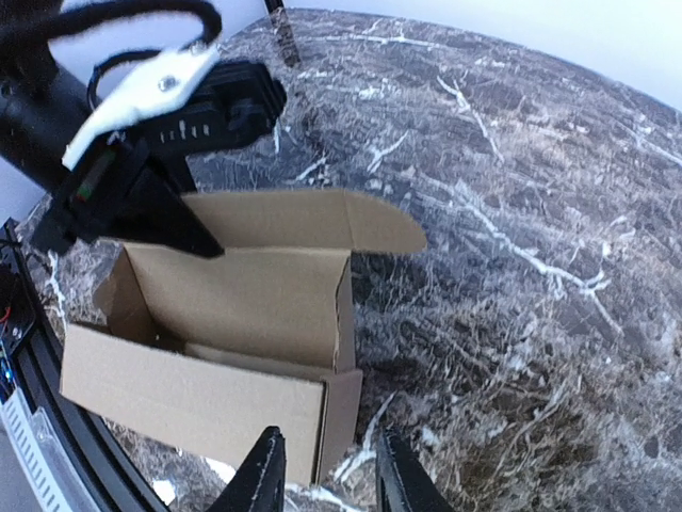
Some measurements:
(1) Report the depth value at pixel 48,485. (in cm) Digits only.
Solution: 22.6
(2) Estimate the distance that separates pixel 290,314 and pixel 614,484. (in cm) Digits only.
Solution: 26.0
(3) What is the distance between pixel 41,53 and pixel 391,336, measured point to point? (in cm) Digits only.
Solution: 27.8
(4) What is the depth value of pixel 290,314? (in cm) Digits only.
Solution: 23.1
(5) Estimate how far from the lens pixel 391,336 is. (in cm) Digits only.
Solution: 26.0
